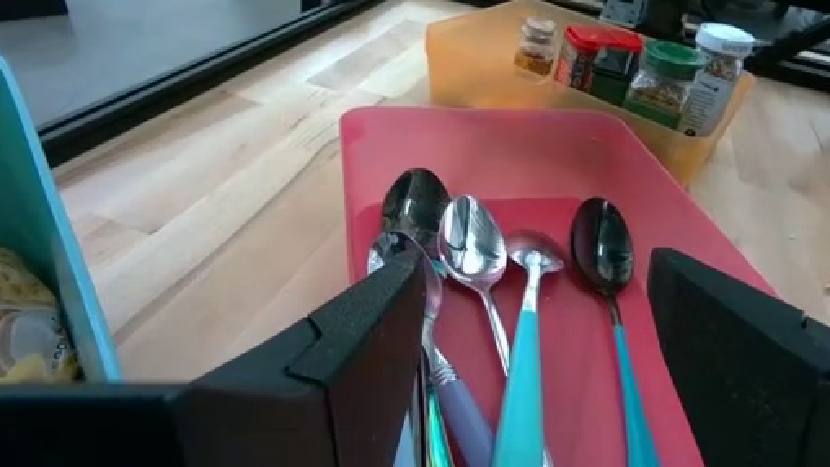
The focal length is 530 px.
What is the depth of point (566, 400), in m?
0.253
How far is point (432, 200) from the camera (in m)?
0.322
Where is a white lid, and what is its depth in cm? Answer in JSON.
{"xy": [721, 40], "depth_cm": 42.1}
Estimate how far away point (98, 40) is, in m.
2.505
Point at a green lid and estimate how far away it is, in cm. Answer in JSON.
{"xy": [674, 59], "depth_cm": 35.7}
